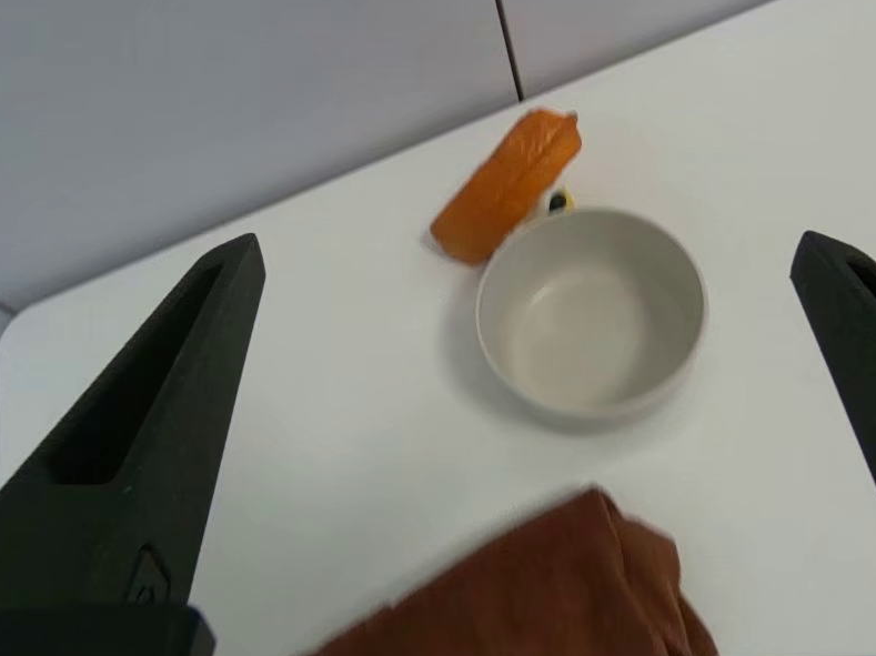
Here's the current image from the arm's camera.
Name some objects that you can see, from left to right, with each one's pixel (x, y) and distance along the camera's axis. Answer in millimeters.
- orange bread roll: [502, 193], 411 mm
- white bowl: [590, 314], 408 mm

